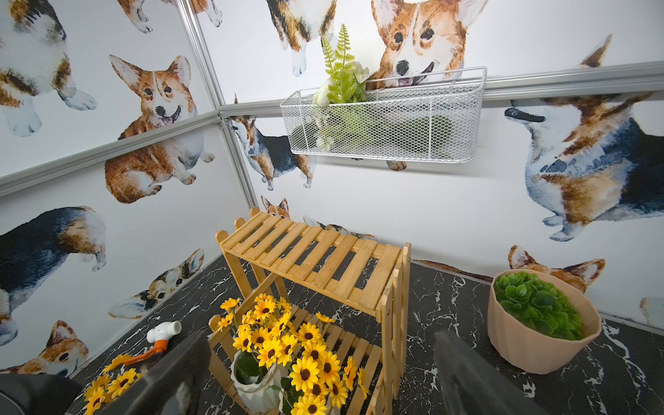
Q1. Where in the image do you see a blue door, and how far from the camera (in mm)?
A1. not in frame

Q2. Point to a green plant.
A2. column 540, row 327

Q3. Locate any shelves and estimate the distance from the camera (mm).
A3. column 312, row 258, 325 mm

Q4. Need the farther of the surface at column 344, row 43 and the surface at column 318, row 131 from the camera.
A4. the surface at column 318, row 131

